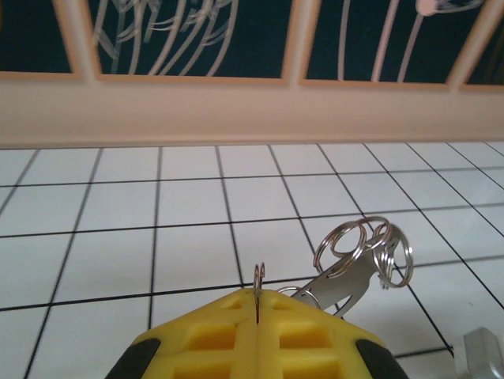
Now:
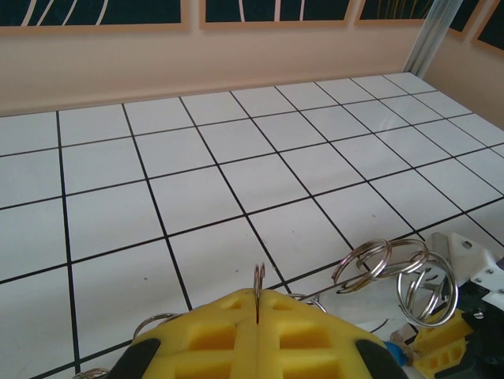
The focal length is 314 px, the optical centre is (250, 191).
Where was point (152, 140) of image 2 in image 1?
[240, 184]
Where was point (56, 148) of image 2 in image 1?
[154, 181]
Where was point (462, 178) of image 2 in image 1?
out of view
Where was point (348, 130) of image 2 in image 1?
[443, 199]
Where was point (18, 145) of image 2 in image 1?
[125, 174]
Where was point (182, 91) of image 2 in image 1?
[273, 140]
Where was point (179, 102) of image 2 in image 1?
[268, 150]
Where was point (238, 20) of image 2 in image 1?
[336, 78]
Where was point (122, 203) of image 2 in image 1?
[205, 243]
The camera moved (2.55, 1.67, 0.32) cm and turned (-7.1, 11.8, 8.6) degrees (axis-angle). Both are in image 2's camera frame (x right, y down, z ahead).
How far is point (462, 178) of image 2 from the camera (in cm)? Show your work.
In image 1: out of view, so can't triangulate
Depth by eye ≈ 49.8 cm
